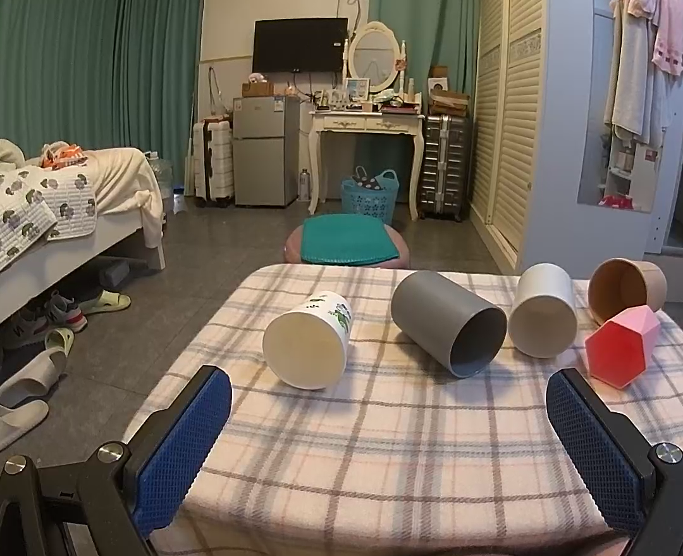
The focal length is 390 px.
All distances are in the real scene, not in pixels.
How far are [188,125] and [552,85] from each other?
2932 mm

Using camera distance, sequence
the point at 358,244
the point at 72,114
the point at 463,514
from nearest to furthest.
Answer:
the point at 463,514 → the point at 358,244 → the point at 72,114

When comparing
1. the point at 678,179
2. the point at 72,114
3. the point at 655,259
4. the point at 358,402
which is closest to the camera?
the point at 358,402

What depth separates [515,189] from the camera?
1644 mm

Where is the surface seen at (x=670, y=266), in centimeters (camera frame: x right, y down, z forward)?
(155.9, -3.4, 137.0)

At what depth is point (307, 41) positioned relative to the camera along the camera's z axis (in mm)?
2577

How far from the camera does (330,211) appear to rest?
2.700 meters

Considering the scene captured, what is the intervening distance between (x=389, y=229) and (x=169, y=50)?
10.443ft

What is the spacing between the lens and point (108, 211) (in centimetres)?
133.2

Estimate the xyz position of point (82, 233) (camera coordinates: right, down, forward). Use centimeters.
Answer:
(-94.1, -14.5, 117.4)

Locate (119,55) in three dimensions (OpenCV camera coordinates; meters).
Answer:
(-2.190, -2.045, 2.826)

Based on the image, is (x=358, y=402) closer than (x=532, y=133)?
Yes

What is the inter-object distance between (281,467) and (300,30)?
3065 millimetres

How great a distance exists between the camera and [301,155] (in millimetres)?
2903

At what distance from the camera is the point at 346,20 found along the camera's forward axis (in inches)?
97.30

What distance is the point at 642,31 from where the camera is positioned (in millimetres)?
916

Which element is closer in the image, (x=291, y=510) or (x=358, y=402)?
(x=291, y=510)

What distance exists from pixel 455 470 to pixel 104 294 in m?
1.577

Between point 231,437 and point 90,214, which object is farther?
point 90,214

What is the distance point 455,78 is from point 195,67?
217.0 centimetres

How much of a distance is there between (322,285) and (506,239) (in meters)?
1.593

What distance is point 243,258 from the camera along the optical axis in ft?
6.470

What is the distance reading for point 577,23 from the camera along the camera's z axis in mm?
1020
